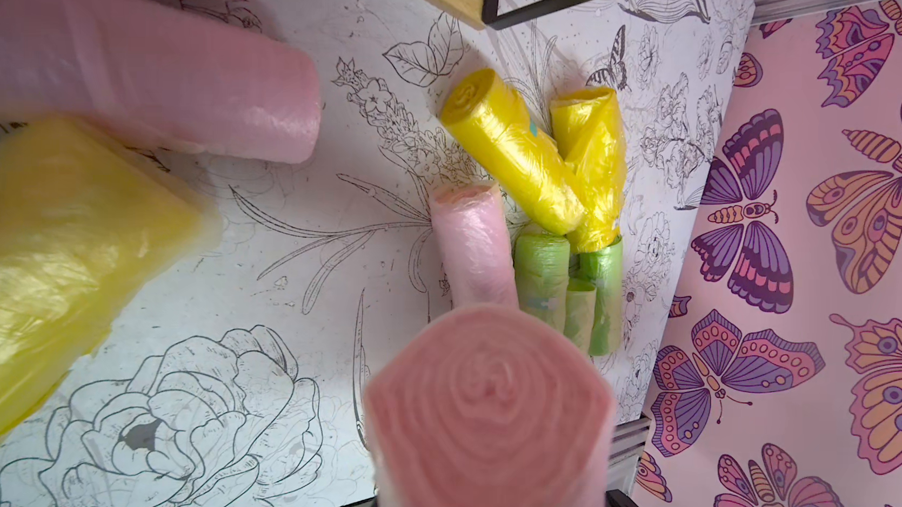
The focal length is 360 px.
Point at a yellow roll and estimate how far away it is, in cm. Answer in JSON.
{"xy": [484, 115], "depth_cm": 23.6}
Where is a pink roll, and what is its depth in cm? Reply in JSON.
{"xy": [181, 81], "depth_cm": 13.6}
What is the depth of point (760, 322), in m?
0.608
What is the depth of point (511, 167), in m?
0.267
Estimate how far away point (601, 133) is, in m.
0.314
